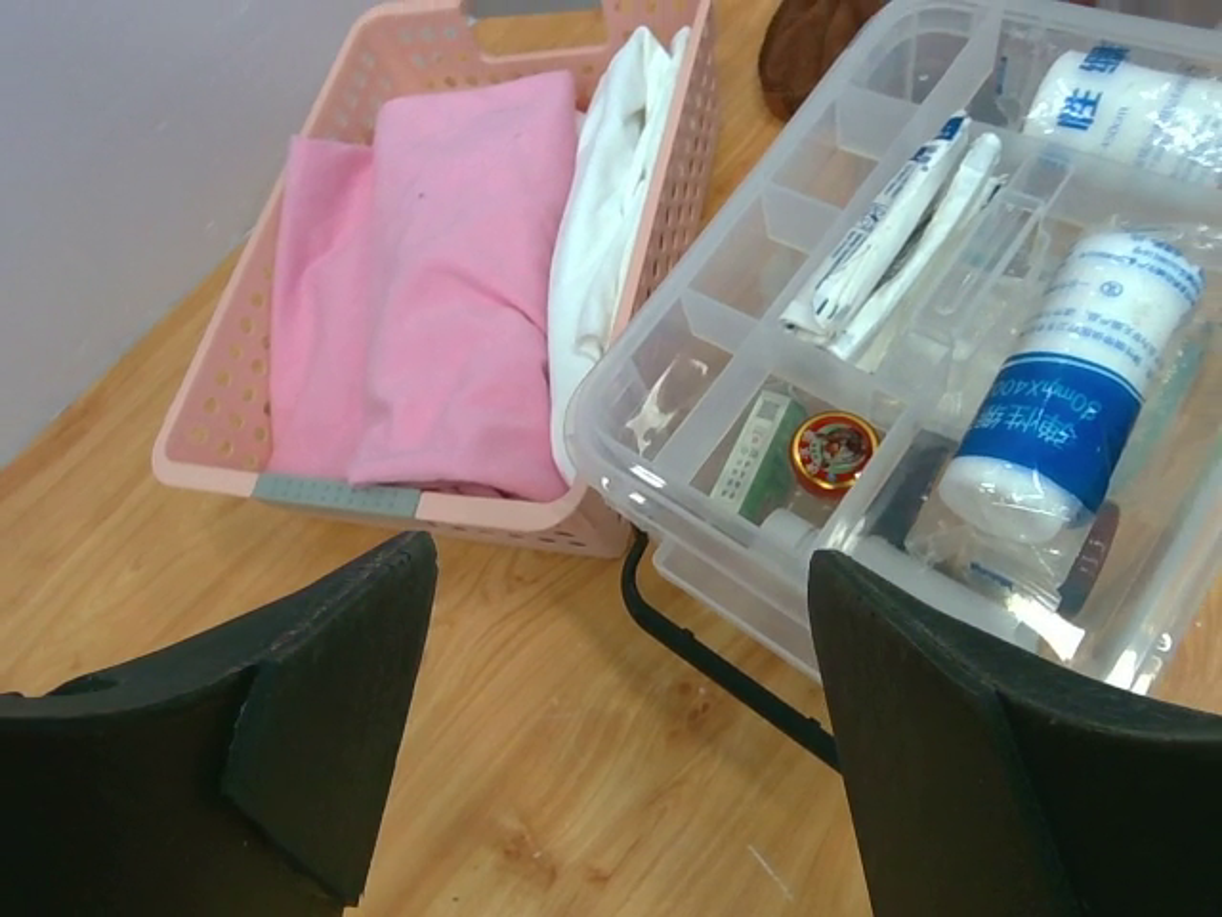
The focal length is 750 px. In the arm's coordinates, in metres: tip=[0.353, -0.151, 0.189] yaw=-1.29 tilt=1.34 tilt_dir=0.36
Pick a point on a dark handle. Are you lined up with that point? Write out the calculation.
Dark handle: pixel (676, 639)
Where the gripper would land if it went straight down: (751, 697)
Error right in the image ≈ -0.030 m
Error up in the image ≈ 0.024 m
Image right, in the arm's axes = (cos(yaw), sin(yaw)) = (cos(-1.29), sin(-1.29)) = (0.277, -0.961)
Image up, in the arm's axes = (-sin(yaw), cos(yaw)) = (0.961, 0.277)
Move = error right × image right + error up × image up = -0.030 × (0.277, -0.961) + 0.024 × (0.961, 0.277) = (0.015, 0.035) m
Target = tip + move = (0.353, -0.151) + (0.015, 0.035) = (0.368, -0.116) m
Distance to move = √(0.015² + 0.035²) = 0.038 m
Lined up (within 0.02 m)? 0.038 ≥ 0.02, so no
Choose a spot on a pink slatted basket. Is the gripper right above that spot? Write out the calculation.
Pink slatted basket: pixel (405, 48)
Where the gripper would land if it went straight down: (751, 697)
Error right in the image ≈ -0.169 m
Error up in the image ≈ 0.354 m
Image right, in the arm's axes = (cos(yaw), sin(yaw)) = (cos(-1.29), sin(-1.29)) = (0.277, -0.961)
Image up, in the arm's axes = (-sin(yaw), cos(yaw)) = (0.961, 0.277)
Move = error right × image right + error up × image up = -0.169 × (0.277, -0.961) + 0.354 × (0.961, 0.277) = (0.293, 0.260) m
Target = tip + move = (0.353, -0.151) + (0.293, 0.260) = (0.646, 0.109) m
Distance to move = √(0.293² + 0.260²) = 0.392 m
Lined up (within 0.02 m)? 0.392 ≥ 0.02, so no
